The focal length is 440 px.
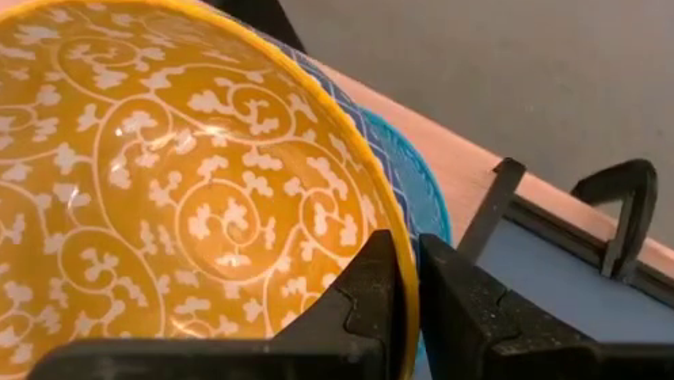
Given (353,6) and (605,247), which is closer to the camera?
(605,247)

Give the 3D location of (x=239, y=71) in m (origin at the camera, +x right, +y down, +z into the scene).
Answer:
(-0.028, -0.034, 0.126)

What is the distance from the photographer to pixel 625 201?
0.331m

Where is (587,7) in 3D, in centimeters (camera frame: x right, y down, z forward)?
(68.6, -49.9, 112.6)

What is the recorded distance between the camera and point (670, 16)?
3.588 feet

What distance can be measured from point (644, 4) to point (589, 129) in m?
0.394

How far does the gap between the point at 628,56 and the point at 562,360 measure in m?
1.346

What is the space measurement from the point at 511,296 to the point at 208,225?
0.329 ft

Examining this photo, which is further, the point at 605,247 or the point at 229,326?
the point at 605,247

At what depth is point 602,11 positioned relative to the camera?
1120 millimetres

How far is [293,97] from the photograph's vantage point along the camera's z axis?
124 millimetres

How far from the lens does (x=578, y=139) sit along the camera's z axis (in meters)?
1.080

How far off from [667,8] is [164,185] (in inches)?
56.44

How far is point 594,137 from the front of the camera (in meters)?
1.074

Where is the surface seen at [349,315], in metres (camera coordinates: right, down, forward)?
(0.002, 0.018, 0.065)

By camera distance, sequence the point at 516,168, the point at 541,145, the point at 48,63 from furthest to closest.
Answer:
the point at 541,145, the point at 516,168, the point at 48,63

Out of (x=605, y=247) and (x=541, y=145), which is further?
(x=541, y=145)

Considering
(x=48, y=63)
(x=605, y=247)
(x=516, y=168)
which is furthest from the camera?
(x=605, y=247)

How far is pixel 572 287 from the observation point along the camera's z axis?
13.34 inches

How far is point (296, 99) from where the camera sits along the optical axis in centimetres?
12.4

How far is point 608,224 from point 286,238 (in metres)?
0.302

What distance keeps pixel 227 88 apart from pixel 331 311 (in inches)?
3.42

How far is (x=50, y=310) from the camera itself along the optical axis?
0.136 metres
